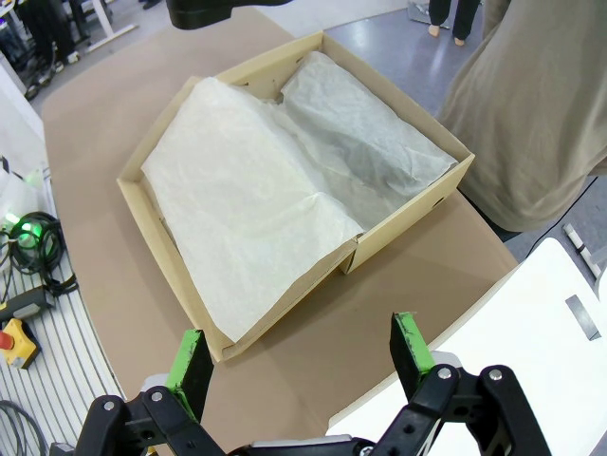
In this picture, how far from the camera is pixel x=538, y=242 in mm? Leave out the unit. 1403
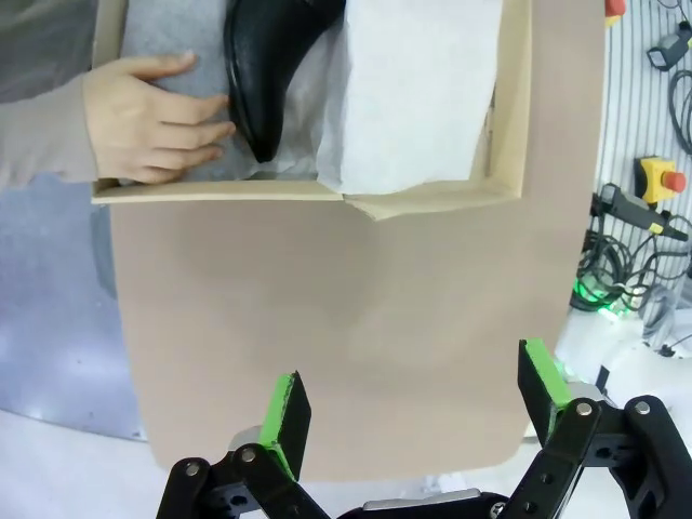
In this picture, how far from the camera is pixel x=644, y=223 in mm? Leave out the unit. 583
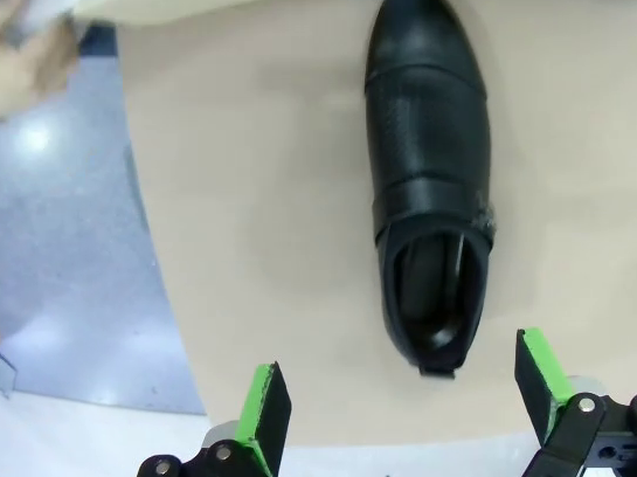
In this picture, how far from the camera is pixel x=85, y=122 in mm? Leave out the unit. 1269
